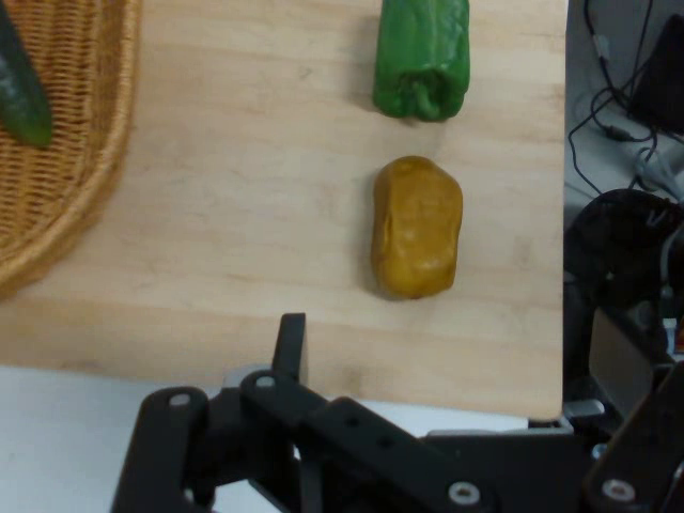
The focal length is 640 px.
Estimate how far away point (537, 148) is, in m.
0.442
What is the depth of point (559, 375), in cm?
40.0
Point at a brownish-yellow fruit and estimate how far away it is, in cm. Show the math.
Position in the image: (417, 197)
Opposite edges: (413, 298), (420, 157)
Size in pixels = sqrt((420 - 413)^2 + (298 - 157)^2) = 141 px
Actual size ≈ 8.6 cm
Distance from the camera = focal length * actual size / size in pixels = 640 * 8.6 / 141 = 39.0 cm
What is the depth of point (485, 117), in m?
0.448
